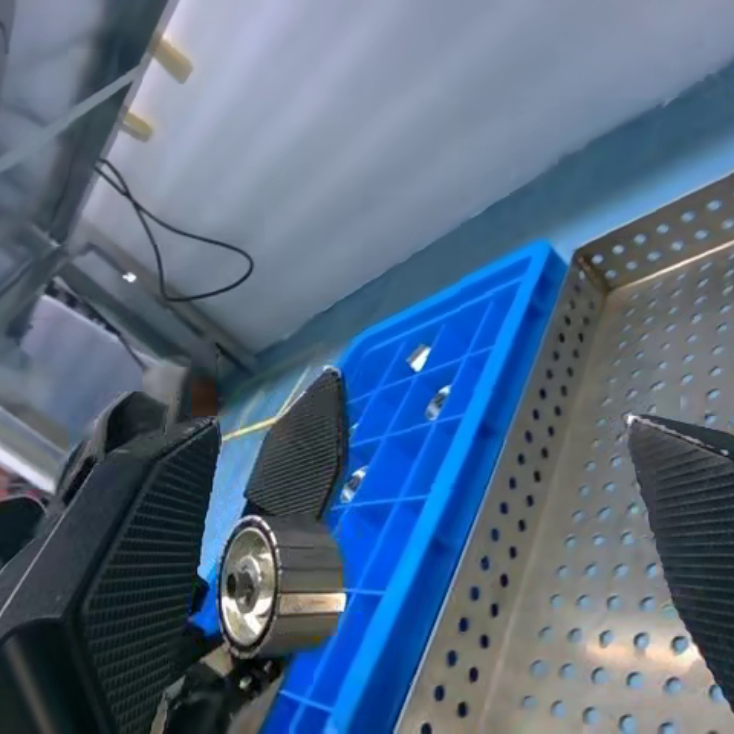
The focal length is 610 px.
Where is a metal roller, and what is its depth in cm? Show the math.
Location: (282, 595)
Edges: (281, 519), (281, 655)
Size in pixels = 655 - 519 = 136 px
Actual size ~ 3.7 cm
Distance from the camera = focal length * actual size / size in pixels = 610 * 3.7 / 136 = 16.6 cm
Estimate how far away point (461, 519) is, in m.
0.295
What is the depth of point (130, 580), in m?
0.069
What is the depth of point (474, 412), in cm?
32.8
